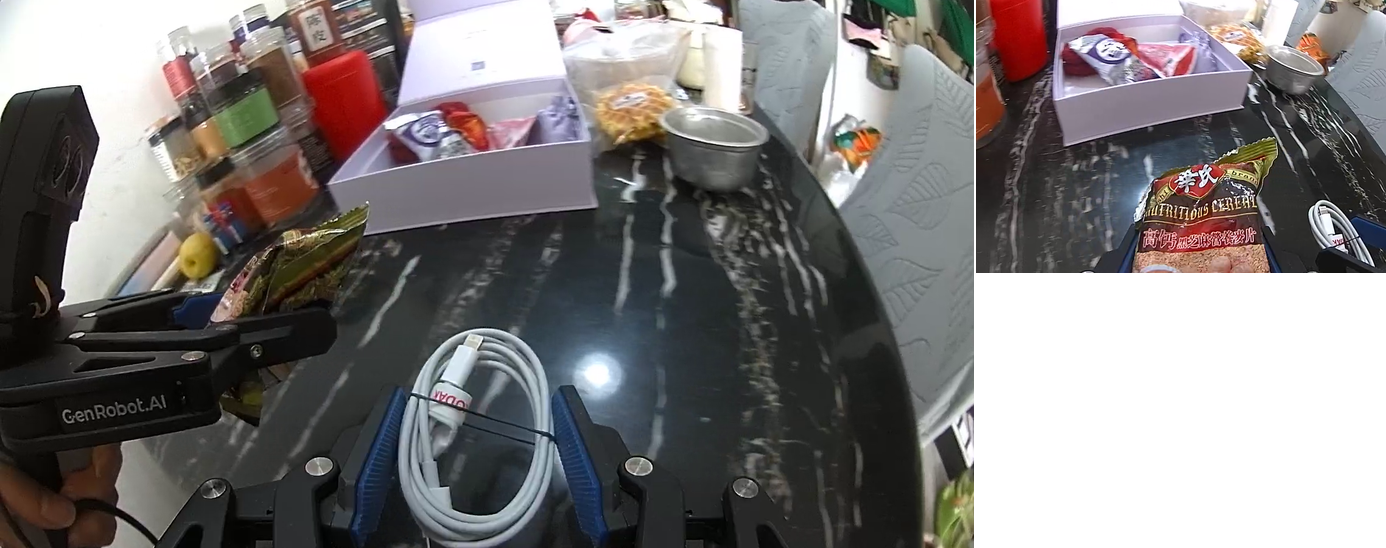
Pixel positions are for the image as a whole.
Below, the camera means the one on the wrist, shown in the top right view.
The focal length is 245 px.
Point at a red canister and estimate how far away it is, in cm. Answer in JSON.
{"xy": [1017, 28], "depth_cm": 23.4}
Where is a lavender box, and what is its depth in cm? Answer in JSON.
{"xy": [1155, 104], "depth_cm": 24.8}
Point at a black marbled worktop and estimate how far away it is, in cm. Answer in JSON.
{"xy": [1039, 199], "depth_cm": 18.9}
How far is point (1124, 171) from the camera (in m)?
0.224
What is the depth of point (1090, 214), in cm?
19.0
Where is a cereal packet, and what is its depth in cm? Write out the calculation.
Position in the image: (1200, 251)
Opposite edges: (1138, 236), (1262, 236)
Apparent size = 1262 - 1138 = 124 px
True size ≈ 4.9 cm
Depth = focal length × true size / apparent size = 245 × 4.9 / 124 = 9.7 cm
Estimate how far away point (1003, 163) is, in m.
0.203
